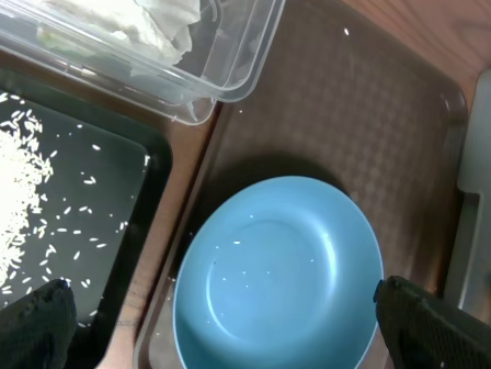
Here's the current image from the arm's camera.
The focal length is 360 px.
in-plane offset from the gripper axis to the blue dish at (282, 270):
right: 2.2 inches, down: 6.4 inches
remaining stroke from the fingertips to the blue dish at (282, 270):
7.6 inches
